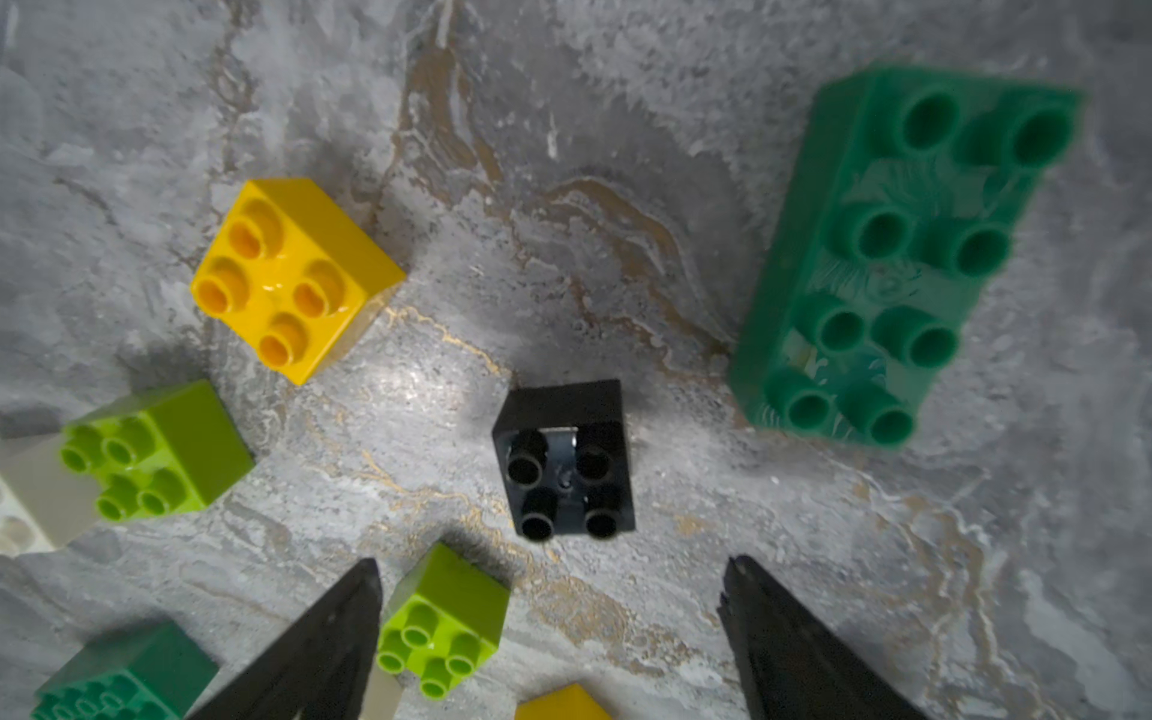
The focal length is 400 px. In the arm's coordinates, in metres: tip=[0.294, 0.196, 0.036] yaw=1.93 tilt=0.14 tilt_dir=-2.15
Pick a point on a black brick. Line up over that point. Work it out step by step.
Black brick: pixel (565, 460)
Going straight down, the gripper lands at: (564, 545)
Error right in the image ≈ 0.000 m
Error up in the image ≈ 0.025 m
Image right, in the arm's axes = (cos(yaw), sin(yaw)) = (cos(1.93), sin(1.93)) = (-0.352, 0.936)
Image up, in the arm's axes = (-sin(yaw), cos(yaw)) = (-0.936, -0.352)
Move = error right × image right + error up × image up = 0.000 × (-0.352, 0.936) + 0.025 × (-0.936, -0.352) = (-0.023, -0.009) m
New position = tip + move = (0.294, 0.196) + (-0.023, -0.009) = (0.271, 0.187) m
Length of the move = √((-0.023)² + (-0.009)²) = 0.025 m
Lined up to begin with (within 0.02 m)? 0.025 ≥ 0.02, so no
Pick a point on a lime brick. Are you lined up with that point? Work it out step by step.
Lime brick: pixel (442, 616)
Going straight down, the gripper lands at: (564, 545)
Error right in the image ≈ -0.037 m
Error up in the image ≈ -0.032 m
Image right, in the arm's axes = (cos(yaw), sin(yaw)) = (cos(1.93), sin(1.93)) = (-0.352, 0.936)
Image up, in the arm's axes = (-sin(yaw), cos(yaw)) = (-0.936, -0.352)
Move = error right × image right + error up × image up = -0.037 × (-0.352, 0.936) + (-0.032) × (-0.936, -0.352) = (0.043, -0.023) m
New position = tip + move = (0.294, 0.196) + (0.043, -0.023) = (0.337, 0.173) m
Length of the move = √(0.043² + (-0.023)²) = 0.049 m
Lined up (within 0.02 m)? 0.049 ≥ 0.02, so no
